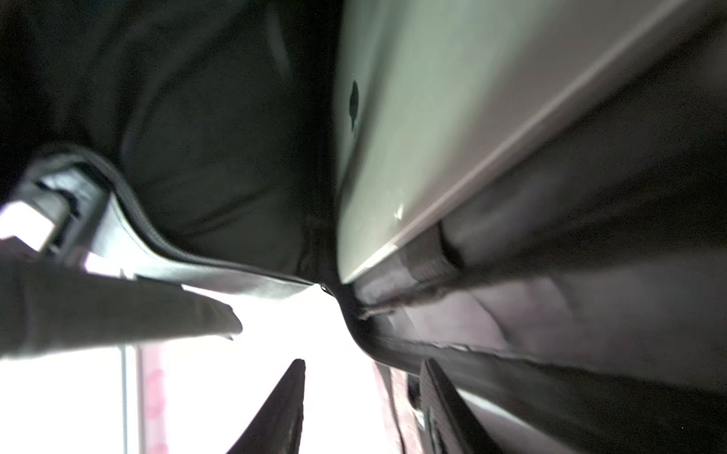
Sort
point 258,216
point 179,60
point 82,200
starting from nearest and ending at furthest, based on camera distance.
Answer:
point 82,200, point 179,60, point 258,216

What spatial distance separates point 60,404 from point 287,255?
533mm

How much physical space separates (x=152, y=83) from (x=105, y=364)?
1.787 ft

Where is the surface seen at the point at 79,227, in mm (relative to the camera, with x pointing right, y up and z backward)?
(-116, 0, -105)

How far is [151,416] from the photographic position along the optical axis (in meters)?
0.437

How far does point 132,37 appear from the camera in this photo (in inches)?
4.37

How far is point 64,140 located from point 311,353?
493 millimetres

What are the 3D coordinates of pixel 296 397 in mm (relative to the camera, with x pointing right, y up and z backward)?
(-20, -50, -80)

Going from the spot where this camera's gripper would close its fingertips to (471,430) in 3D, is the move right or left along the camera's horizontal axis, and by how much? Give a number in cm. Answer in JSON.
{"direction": "right", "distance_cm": 2.7}

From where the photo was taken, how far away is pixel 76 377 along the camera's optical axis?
426 millimetres

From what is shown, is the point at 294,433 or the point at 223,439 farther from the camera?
the point at 223,439

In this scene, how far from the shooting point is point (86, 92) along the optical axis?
0.104m

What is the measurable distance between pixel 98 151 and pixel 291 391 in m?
0.123

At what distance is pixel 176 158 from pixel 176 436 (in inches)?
20.73

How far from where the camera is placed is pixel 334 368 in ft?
1.690

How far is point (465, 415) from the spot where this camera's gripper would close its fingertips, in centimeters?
3.9

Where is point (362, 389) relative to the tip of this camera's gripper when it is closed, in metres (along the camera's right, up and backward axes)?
(0.004, -0.254, -0.420)

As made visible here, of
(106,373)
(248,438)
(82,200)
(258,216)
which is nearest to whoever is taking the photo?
(248,438)

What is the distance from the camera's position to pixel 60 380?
42.1 centimetres

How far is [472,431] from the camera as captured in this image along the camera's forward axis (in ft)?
0.205

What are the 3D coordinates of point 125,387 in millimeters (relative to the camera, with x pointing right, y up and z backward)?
(-387, -245, -417)

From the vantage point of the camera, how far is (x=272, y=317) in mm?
515

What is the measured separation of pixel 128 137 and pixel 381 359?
19.3 centimetres

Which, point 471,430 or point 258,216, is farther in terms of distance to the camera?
point 258,216

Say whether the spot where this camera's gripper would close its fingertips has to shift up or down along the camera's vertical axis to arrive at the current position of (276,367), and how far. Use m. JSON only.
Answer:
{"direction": "down", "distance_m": 0.203}

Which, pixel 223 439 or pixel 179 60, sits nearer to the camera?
pixel 179 60

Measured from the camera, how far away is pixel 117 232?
0.116 meters
